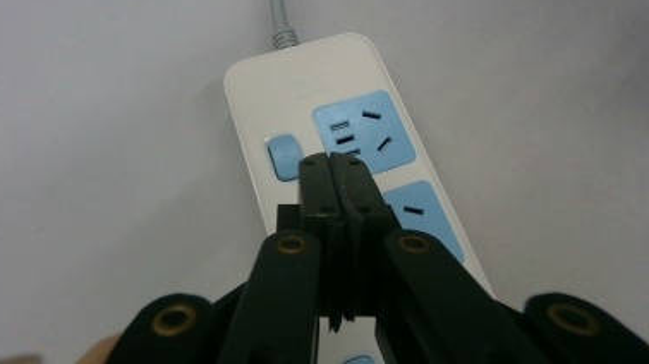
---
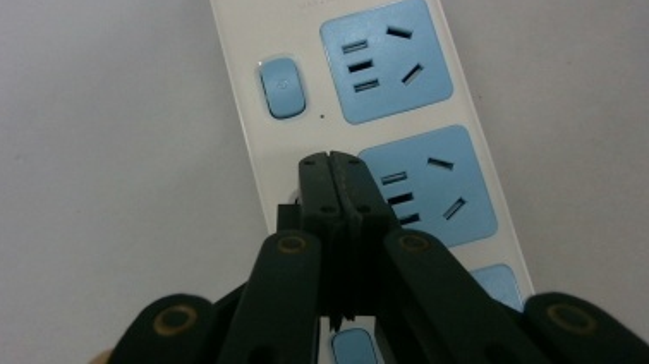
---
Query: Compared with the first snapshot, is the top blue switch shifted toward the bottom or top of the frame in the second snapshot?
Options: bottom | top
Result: top
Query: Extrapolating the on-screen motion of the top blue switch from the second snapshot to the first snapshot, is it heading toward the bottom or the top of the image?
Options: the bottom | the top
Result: the bottom
